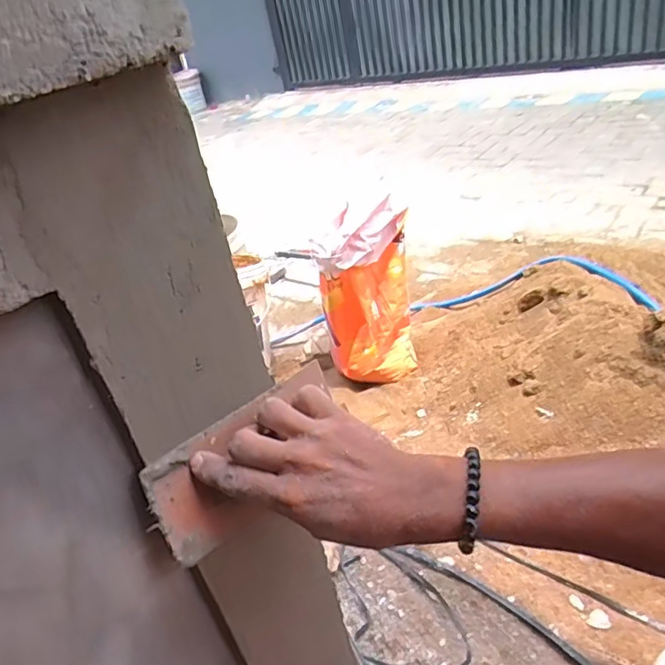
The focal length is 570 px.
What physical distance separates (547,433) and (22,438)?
89.4 centimetres

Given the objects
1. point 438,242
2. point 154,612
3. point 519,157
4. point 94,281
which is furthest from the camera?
point 519,157

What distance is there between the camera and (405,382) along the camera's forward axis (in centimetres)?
137.5

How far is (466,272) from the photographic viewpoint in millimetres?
1951

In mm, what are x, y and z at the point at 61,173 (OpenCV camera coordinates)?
(-137, -81, 288)

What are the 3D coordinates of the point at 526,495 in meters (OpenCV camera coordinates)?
(0.115, 0.096, 0.336)

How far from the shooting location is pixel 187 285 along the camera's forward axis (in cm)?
35.7

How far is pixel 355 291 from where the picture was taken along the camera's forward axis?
135.7cm

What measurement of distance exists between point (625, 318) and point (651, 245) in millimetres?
984

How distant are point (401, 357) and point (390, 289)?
0.551ft

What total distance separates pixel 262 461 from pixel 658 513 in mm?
228

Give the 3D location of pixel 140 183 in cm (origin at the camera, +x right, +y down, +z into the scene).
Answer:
(-10.6, -8.3, 31.6)

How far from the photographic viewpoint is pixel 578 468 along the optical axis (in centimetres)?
33.8

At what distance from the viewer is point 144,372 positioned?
1.153 ft

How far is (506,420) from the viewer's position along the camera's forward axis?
3.543 feet

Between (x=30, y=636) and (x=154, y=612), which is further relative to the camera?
(x=154, y=612)

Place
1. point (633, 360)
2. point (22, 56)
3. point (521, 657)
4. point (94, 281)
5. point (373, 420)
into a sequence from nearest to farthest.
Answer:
point (22, 56) < point (94, 281) < point (521, 657) < point (633, 360) < point (373, 420)

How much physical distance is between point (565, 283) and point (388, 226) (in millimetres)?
416

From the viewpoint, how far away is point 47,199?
28.7 centimetres

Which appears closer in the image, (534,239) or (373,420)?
(373,420)

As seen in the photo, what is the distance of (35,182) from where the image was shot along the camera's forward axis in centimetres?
28.1

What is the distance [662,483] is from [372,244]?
102.8 cm

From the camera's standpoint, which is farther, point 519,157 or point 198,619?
point 519,157
